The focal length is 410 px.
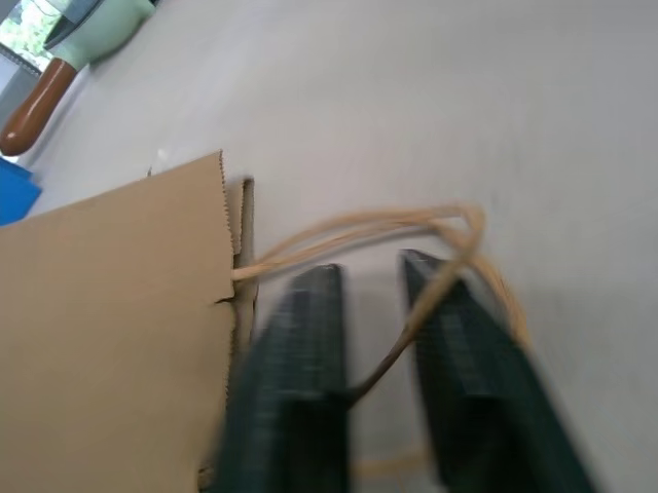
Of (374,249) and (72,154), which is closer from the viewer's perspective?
(374,249)

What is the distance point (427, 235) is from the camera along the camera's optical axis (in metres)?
0.123

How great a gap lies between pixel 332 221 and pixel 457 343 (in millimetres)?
85

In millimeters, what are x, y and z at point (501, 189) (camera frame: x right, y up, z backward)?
(49, 17, -119)

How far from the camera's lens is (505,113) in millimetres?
131

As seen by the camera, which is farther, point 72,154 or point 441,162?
point 72,154

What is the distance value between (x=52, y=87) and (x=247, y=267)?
47.9 cm

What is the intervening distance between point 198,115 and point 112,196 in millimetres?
95

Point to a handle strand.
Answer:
[360,226]

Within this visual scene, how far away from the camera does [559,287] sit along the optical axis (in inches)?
3.87

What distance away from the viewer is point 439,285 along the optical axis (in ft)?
0.252

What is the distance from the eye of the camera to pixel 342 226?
0.465ft

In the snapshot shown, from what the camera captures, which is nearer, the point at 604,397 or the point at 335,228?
the point at 604,397

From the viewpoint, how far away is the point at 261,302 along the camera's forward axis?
0.142 metres

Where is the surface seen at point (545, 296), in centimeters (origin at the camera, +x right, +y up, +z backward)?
(5.2, -1.2, -9.9)

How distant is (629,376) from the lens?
83mm

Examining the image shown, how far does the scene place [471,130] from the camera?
0.442ft

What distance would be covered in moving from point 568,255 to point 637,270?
14mm
